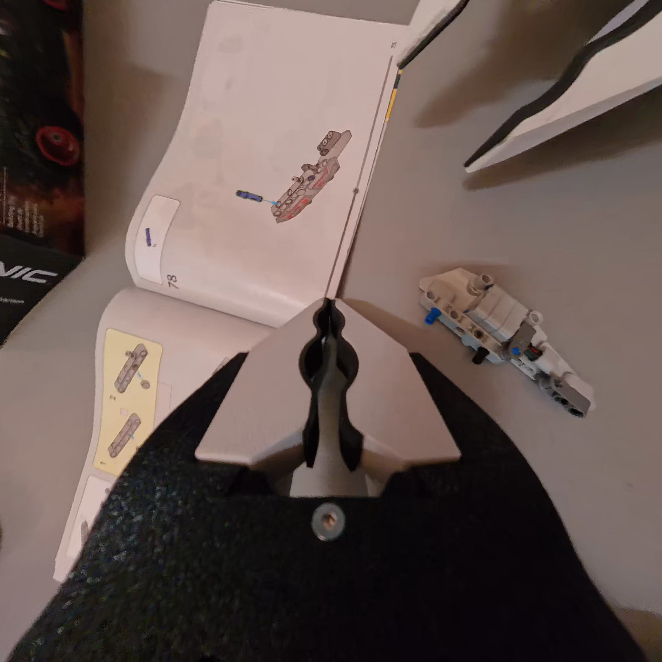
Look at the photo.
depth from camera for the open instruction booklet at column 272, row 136 17.2 centimetres
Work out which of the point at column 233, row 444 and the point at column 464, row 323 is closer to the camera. the point at column 233, row 444
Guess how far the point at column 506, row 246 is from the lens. 15.7 centimetres
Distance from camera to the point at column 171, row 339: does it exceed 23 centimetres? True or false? false
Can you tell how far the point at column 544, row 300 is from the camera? 15.4 centimetres
